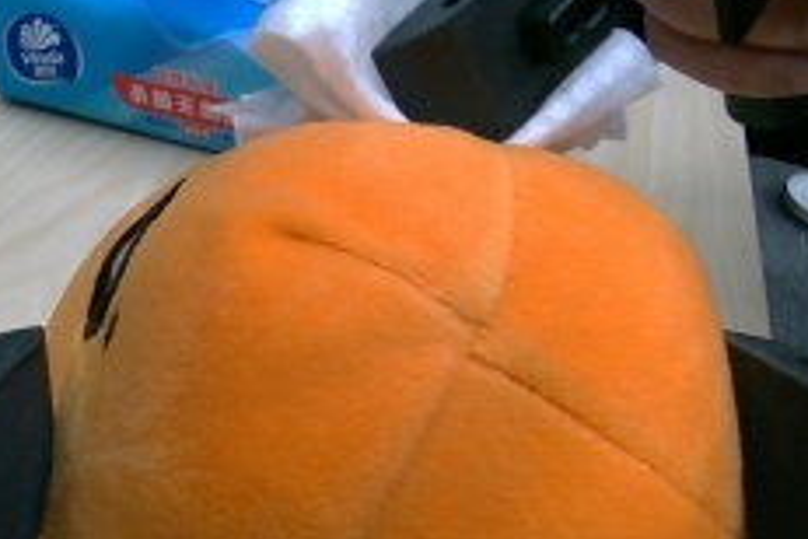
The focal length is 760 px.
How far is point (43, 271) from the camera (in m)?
0.251
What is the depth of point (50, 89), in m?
0.301
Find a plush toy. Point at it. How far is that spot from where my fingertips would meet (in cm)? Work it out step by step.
Where the fingertips would meet: pixel (368, 365), depth ≈ 11.4 cm
Plush toy: pixel (393, 533), depth ≈ 7.2 cm
Ahead = object depth - fingertip depth = 7.2 - 11.4 = -4.2 cm
Right of the fingertips ≈ -0.1 cm
Down from the fingertips ≈ 1.3 cm
Total distance = sqrt(ahead^2 + right^2 + down^2) = sqrt((-4.2)^2 + (-0.1)^2 + 1.3^2) = 4.4 cm
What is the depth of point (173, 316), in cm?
8.1
